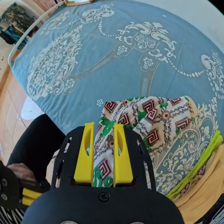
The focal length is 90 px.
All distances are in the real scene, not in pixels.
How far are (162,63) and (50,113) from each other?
1.418ft

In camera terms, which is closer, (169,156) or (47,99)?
(169,156)

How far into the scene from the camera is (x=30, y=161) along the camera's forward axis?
0.198 meters

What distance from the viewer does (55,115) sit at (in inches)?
11.21

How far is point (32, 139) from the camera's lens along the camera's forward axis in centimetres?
23.5

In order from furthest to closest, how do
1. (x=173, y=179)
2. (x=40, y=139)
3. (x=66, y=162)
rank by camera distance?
(x=40, y=139) > (x=173, y=179) > (x=66, y=162)

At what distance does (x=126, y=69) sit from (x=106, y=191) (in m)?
0.305

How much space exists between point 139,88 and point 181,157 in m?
0.252

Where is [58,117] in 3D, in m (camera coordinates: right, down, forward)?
(-0.187, 0.016, 0.282)

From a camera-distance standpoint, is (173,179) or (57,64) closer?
(173,179)

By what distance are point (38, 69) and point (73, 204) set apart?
1.804 feet

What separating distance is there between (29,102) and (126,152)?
58.72 inches

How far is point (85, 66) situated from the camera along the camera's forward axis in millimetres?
305

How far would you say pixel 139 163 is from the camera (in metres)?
0.066

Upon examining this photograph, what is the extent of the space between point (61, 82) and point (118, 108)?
24.3 cm

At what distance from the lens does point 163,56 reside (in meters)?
0.270

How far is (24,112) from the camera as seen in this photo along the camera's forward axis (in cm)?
96.1

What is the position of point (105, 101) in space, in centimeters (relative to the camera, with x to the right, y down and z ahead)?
(-2.0, -3.3, 27.1)

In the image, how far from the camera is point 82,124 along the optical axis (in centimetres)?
26.7

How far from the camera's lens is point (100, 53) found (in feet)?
0.998

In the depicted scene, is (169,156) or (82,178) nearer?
(82,178)

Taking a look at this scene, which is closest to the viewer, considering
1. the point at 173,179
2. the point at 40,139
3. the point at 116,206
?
the point at 116,206

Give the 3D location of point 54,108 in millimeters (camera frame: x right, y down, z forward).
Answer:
(-207, -20, 291)
